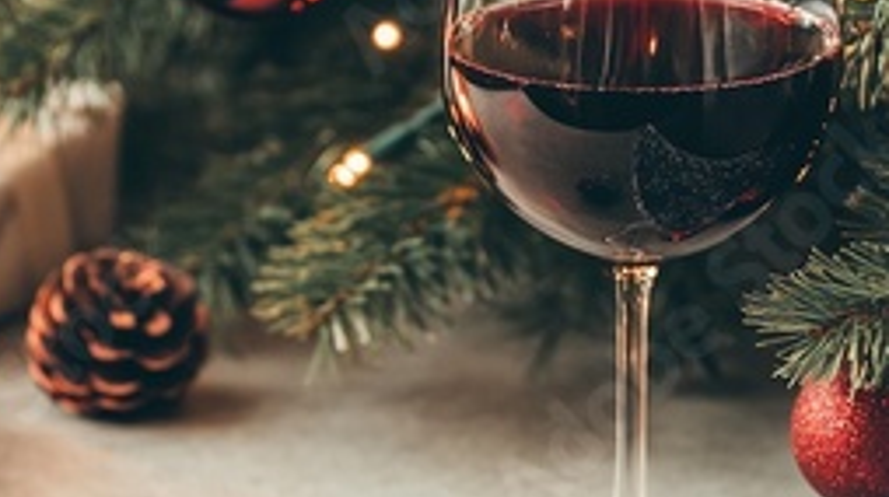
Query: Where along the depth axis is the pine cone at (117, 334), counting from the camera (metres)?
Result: 1.085
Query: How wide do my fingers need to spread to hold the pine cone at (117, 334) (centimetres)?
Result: 4.8
